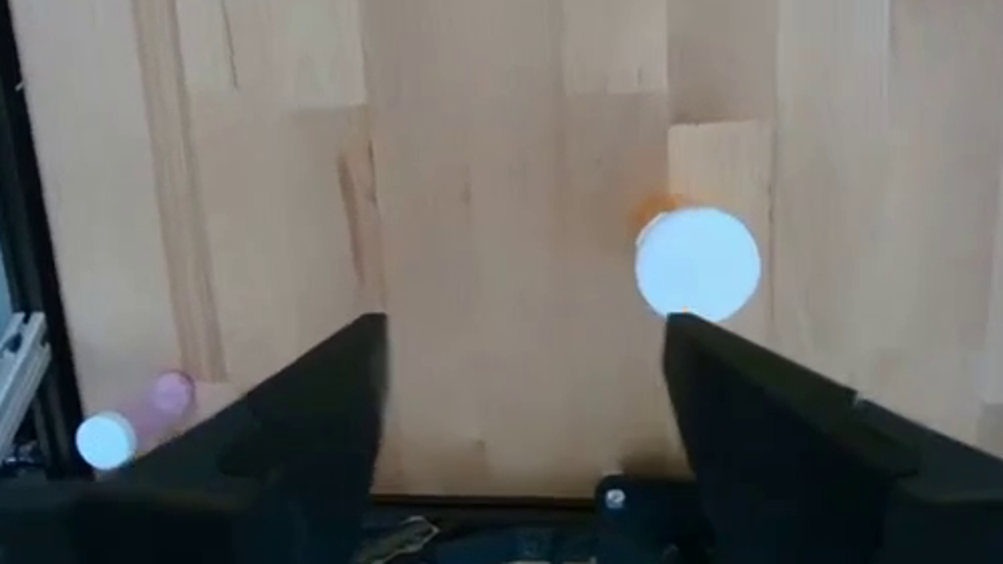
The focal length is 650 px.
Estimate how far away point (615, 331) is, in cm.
31.9
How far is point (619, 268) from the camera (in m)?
0.313
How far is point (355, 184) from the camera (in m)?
0.325
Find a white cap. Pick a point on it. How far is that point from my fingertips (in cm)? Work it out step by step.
Where the fingertips would meet: pixel (534, 337), depth ≈ 10.9 cm
White cap: pixel (699, 252), depth ≈ 23.9 cm
Forward = object depth - fingertip depth = 23.9 - 10.9 = 13.0 cm
Right of the fingertips ≈ 7.3 cm
Down from the fingertips ≈ -0.9 cm
Total distance = √(forward² + right² + down²) = √(13.0² + 7.3² + (-0.9)²) = 14.9 cm
